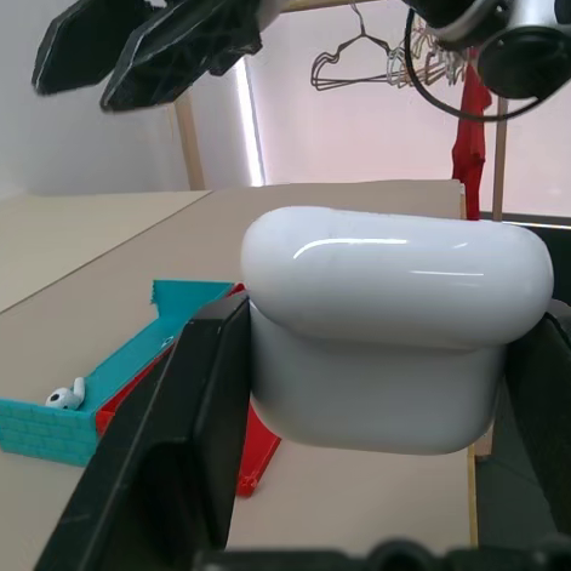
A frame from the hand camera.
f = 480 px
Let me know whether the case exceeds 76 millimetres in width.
no
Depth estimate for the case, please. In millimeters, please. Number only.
76
